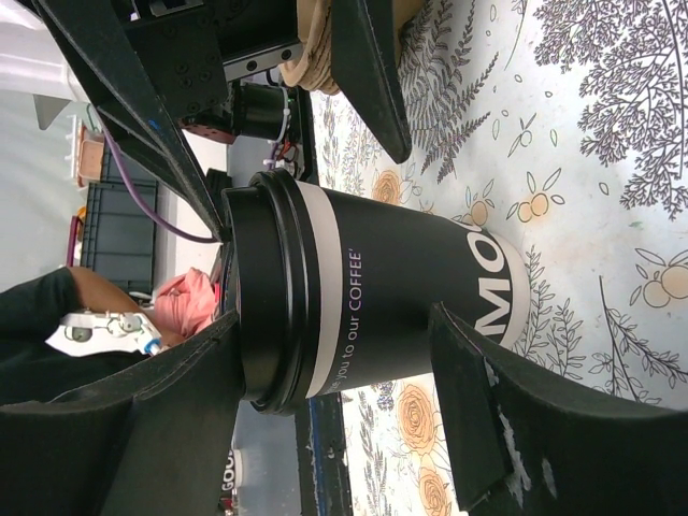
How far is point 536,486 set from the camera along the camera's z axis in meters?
0.067

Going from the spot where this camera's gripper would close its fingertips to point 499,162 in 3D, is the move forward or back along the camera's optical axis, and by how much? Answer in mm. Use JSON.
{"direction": "forward", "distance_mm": 51}

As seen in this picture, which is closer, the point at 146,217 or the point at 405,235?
the point at 405,235

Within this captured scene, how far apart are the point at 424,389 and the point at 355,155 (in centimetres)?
19.6

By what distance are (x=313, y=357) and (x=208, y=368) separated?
38mm

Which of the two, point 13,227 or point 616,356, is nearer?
point 616,356

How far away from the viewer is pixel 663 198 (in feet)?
0.438

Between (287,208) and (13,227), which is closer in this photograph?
(287,208)

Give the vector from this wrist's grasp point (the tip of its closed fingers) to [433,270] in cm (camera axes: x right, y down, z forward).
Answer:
(3.4, -1.6, 0.4)

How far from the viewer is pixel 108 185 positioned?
7.602 ft

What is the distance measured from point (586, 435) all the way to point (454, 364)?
6.3cm

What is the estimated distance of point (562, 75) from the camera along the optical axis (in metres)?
0.170

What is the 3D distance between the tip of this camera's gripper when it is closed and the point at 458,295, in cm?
4.5

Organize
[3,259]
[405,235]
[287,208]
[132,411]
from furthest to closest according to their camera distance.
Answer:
1. [3,259]
2. [405,235]
3. [287,208]
4. [132,411]

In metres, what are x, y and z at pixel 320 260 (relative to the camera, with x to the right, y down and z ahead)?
(-0.007, -0.001, 0.130)

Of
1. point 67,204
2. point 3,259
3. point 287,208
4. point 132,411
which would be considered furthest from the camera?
point 67,204

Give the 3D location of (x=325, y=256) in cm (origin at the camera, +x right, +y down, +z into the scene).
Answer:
(-0.6, -0.2, 13.2)

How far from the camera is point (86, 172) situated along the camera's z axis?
2283 mm

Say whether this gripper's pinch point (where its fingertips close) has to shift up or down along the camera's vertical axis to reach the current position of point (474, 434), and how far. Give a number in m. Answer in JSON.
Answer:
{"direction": "down", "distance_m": 0.021}

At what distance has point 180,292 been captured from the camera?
1136 millimetres

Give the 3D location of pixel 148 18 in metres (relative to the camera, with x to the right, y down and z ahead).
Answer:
(-0.080, -0.100, 0.171)

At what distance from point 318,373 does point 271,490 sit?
494 millimetres

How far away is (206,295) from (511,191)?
3.174 ft

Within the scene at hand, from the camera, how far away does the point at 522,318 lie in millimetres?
179

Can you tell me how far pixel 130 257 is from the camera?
225.5 cm

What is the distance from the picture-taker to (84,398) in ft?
0.232

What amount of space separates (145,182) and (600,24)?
2605 mm
